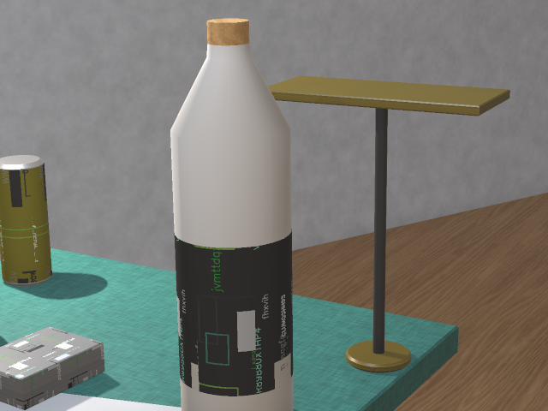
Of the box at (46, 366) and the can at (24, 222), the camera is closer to the box.
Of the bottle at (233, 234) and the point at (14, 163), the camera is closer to the bottle at (233, 234).
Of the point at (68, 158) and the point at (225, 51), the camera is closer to the point at (225, 51).
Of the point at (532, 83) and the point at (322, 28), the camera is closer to the point at (322, 28).
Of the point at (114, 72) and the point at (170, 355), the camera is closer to the point at (170, 355).
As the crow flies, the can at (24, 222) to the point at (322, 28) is 2710 millimetres.
